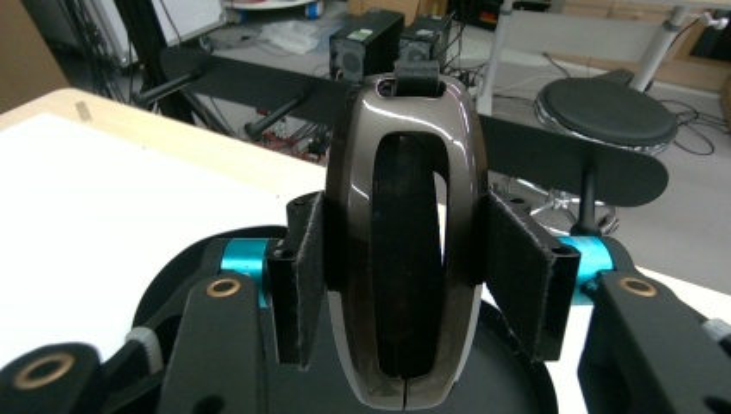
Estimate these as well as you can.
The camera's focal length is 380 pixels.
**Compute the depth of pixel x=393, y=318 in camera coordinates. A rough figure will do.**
4 in

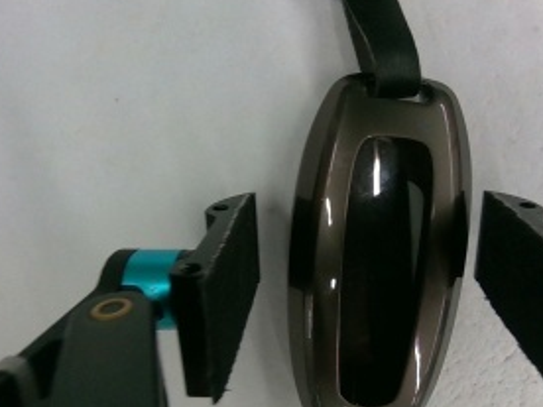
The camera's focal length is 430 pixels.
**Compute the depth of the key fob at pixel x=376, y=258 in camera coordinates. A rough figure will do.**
4 in

